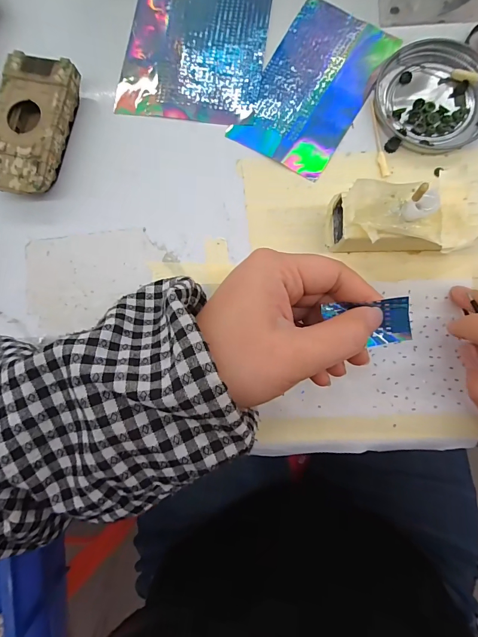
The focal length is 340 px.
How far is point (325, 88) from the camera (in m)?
0.243
